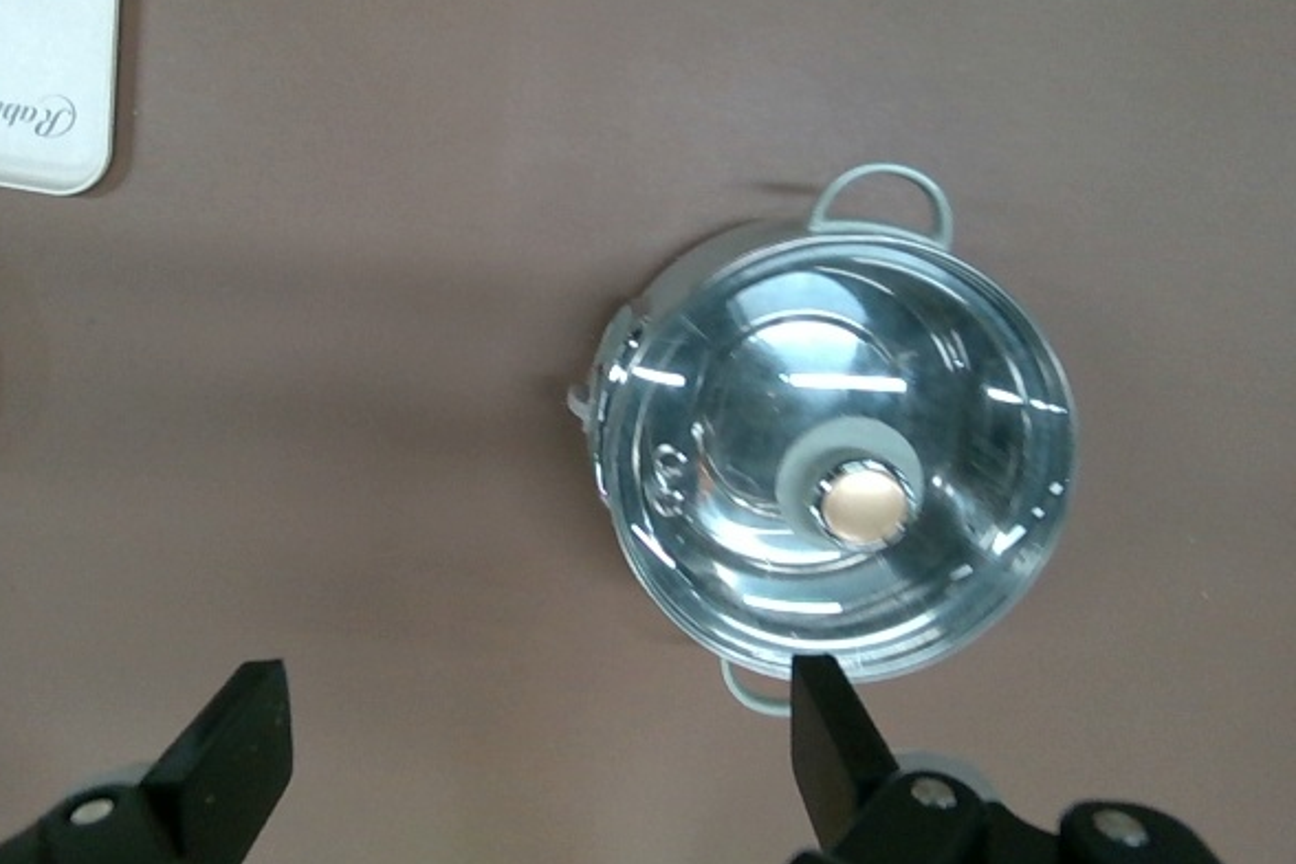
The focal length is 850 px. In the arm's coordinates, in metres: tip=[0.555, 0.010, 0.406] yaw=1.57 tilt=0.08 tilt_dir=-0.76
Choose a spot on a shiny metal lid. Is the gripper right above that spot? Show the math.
Shiny metal lid: pixel (835, 429)
Spot straight below the gripper: (601, 376)
Offset right in the picture ≈ 0.113 m
Offset up in the picture ≈ -0.015 m
Picture right, in the arm's axes = (cos(yaw), sin(yaw)) = (cos(1.57), sin(1.57)) = (0.001, 1.000)
Picture up, in the arm's axes = (-sin(yaw), cos(yaw)) = (-1.000, 0.001)
Move = offset right × picture right + offset up × picture up = 0.113 × (0.001, 1.000) + (-0.015) × (-1.000, 0.001) = (0.015, 0.113) m
Target = tip + move = (0.555, 0.010) + (0.015, 0.113) = (0.570, 0.123) m
Distance to move = √(0.015² + 0.113²) = 0.114 m
Lined up (within 0.02 m)? 0.114 ≥ 0.02, so no
